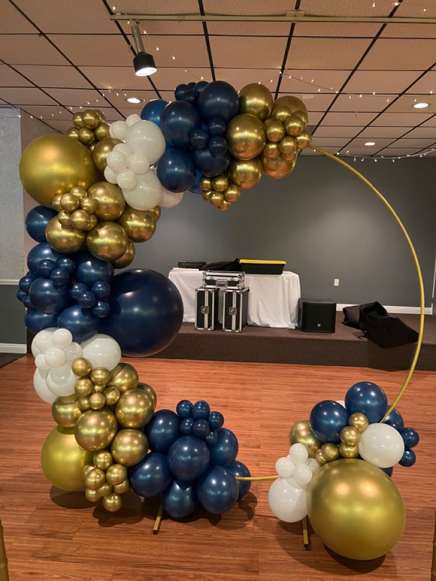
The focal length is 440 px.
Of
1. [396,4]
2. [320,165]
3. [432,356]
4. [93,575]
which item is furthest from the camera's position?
[320,165]

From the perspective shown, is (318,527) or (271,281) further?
(271,281)

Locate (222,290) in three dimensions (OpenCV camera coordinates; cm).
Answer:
(5, 0, 468)

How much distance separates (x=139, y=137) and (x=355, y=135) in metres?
4.12

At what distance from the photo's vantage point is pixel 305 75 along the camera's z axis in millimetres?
3420

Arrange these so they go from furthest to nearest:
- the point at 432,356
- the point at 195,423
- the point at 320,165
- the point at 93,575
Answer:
the point at 320,165 → the point at 432,356 → the point at 195,423 → the point at 93,575

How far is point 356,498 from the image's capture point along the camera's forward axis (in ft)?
5.36

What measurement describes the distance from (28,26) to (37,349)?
2161 mm

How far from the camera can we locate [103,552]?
1772mm

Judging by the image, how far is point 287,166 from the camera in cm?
192

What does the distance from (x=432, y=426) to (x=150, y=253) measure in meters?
4.73

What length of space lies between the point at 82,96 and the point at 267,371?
10.4 ft

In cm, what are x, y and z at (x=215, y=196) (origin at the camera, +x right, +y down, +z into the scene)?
(-1, -42, 194)

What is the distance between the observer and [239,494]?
2.09 meters

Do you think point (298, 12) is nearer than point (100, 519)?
No

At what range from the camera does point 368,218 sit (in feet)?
21.4

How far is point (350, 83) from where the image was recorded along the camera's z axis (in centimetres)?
355

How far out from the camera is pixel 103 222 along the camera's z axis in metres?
1.84

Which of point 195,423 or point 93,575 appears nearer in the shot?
point 93,575

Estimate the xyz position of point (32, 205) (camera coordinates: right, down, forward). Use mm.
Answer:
(-2130, -972, 5000)

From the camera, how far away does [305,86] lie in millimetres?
3684

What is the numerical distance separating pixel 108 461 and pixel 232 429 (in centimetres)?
126

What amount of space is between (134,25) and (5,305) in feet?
11.2
